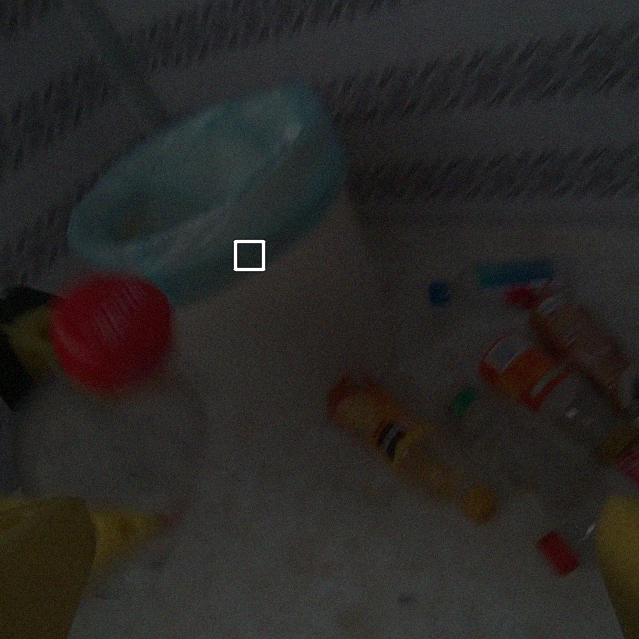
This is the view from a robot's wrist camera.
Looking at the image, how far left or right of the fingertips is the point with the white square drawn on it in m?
Left: 0.075 m
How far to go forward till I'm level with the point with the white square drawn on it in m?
0.347 m
